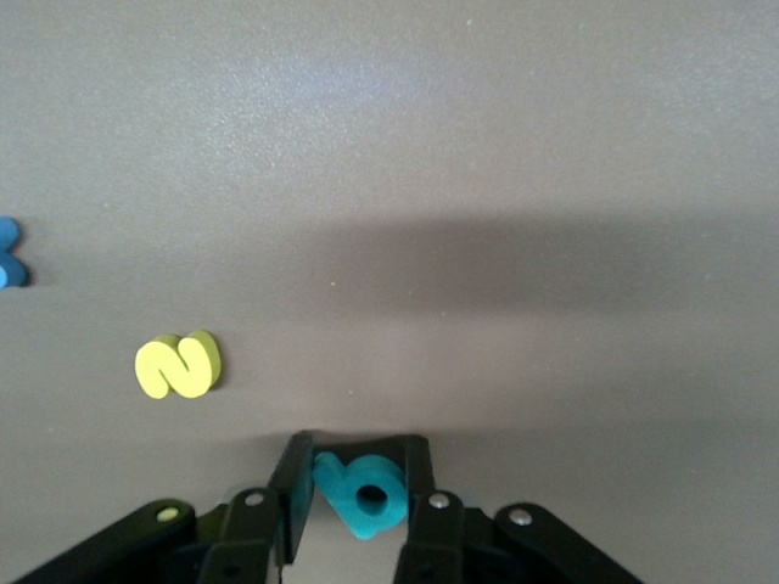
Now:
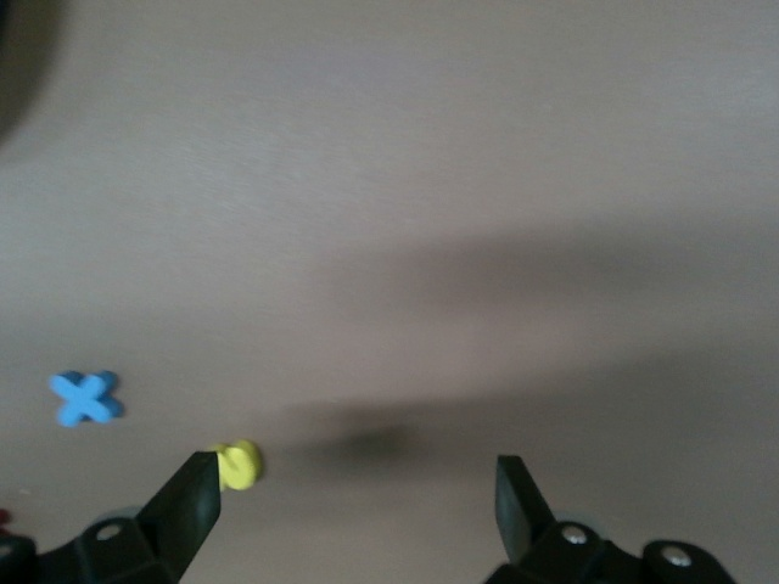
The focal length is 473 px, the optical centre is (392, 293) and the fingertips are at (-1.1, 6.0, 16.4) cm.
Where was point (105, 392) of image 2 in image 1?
[6, 246]
